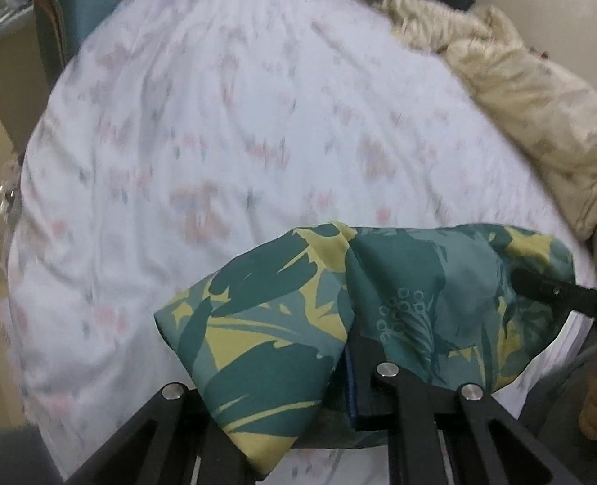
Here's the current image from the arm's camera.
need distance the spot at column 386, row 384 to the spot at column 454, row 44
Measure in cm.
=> 101.7 cm or so.
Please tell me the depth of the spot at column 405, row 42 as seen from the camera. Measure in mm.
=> I'd say 641 mm.
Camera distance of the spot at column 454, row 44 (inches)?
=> Approximately 24.9 in.
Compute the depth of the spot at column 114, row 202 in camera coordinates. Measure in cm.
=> That's 22.5 cm.
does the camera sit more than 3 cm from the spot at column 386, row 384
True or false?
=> True.
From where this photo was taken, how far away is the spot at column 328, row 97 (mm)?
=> I'd say 390 mm.
